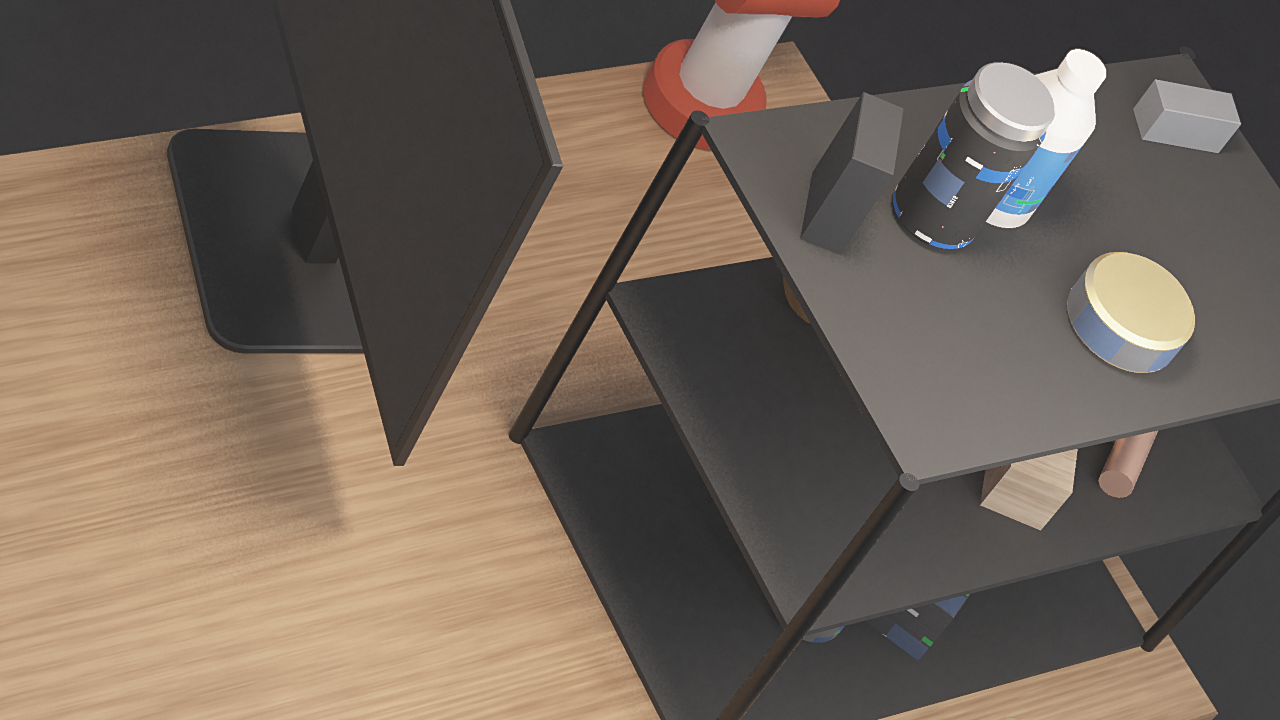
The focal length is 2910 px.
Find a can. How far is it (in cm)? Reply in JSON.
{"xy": [1131, 312], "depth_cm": 198.9}
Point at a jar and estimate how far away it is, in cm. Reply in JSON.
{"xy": [974, 155], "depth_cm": 193.5}
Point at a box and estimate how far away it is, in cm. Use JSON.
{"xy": [852, 173], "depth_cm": 191.2}
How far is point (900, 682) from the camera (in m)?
2.263
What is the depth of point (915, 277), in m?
1.984
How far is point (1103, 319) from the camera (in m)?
1.980
